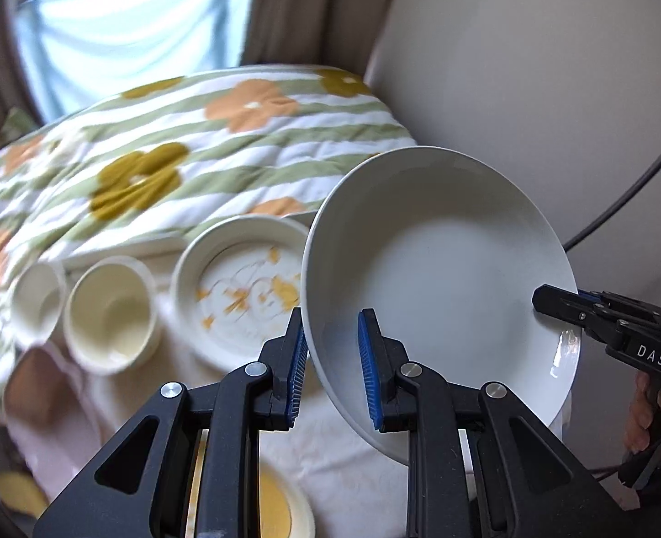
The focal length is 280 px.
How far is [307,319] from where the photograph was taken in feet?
0.336

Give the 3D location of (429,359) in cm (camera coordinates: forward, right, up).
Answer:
(13.4, 5.1, -4.7)

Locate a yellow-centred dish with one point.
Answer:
[284,514]

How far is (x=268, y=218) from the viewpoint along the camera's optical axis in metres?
0.296

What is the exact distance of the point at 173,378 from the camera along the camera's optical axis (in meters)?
0.232

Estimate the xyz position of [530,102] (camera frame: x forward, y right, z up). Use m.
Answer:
(0.457, 0.487, 0.390)

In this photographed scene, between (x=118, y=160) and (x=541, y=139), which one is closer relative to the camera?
(x=541, y=139)

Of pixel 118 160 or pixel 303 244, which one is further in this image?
pixel 118 160

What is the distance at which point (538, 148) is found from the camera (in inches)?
19.28

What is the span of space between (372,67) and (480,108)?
625 mm

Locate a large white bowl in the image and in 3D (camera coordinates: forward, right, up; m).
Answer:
(444, 277), at (0.147, 0.063, -0.005)

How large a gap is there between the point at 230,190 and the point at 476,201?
522 mm

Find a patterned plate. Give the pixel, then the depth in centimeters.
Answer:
[243,295], 28.5 centimeters

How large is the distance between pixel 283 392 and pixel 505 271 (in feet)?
0.515

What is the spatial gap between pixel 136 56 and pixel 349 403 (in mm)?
1408

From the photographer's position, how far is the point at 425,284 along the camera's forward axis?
0.143 metres

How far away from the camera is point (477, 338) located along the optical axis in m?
0.144

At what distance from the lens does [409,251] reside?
14.5cm

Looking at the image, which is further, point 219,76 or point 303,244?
point 219,76

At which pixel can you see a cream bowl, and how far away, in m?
(110, 318), 0.229 m

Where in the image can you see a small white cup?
(37,304)

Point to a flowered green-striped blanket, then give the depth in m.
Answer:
(174, 148), 0.590 m

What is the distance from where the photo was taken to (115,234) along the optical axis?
17.96 inches
